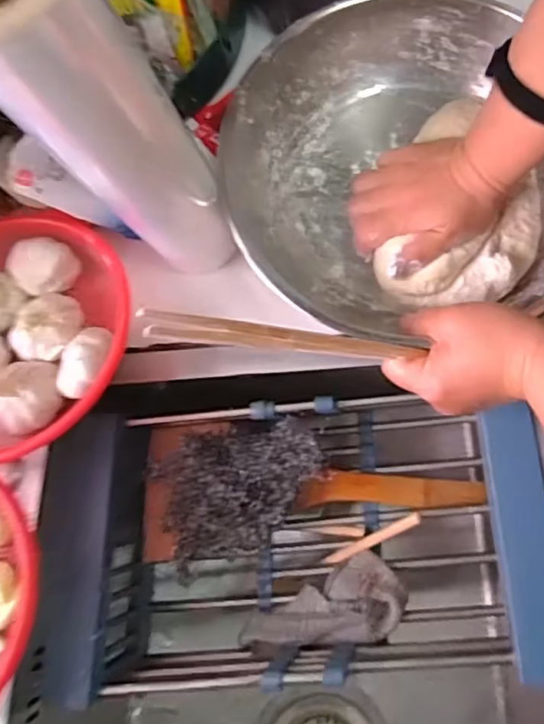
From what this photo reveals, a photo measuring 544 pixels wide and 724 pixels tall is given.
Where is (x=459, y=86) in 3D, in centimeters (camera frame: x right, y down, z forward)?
(17.5, -25.9, 47.7)

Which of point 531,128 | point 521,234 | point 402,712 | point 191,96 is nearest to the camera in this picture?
point 531,128

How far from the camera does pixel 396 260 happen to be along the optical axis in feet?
1.365

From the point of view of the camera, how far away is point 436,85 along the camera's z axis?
0.487 meters

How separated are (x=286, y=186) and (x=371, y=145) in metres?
0.091

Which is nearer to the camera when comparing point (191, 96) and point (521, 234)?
point (521, 234)

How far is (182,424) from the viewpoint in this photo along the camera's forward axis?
0.545 meters

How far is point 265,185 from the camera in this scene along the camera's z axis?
48.2cm

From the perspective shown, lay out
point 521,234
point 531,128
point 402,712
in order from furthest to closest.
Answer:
point 402,712 > point 521,234 > point 531,128

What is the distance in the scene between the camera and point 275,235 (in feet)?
1.541

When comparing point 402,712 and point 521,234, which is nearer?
point 521,234

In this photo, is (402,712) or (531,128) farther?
(402,712)

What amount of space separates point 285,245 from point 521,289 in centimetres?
19.3

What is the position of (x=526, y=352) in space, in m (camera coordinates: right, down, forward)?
(0.154, -0.008, 0.339)

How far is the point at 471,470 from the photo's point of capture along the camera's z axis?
52.5cm

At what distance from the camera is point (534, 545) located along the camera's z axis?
455mm

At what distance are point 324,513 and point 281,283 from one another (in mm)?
236

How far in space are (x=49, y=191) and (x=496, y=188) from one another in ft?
1.054

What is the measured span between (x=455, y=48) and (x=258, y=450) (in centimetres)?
39.2

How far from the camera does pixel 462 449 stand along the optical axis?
1.740ft

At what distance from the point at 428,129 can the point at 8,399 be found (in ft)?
1.242

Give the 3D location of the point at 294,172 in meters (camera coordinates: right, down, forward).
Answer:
(0.021, -0.175, 0.502)

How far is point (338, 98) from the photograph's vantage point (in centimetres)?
49.8
